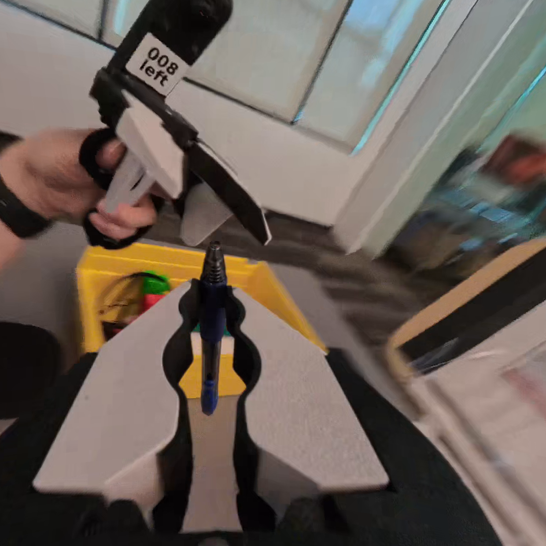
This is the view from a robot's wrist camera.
Find the depth of the surface at (142, 184). In cm, please. Digits only.
20

Along the optical axis, what's the offset from the surface at (444, 427) to the surface at (13, 17)? In cm, please. Digits only.
159

Which one is farther, camera-wise: the surface at (30, 40) or the surface at (361, 10)?
surface at (361, 10)

What's the camera's distance to the surface at (23, 17)? In cm, please. Digits only.
202

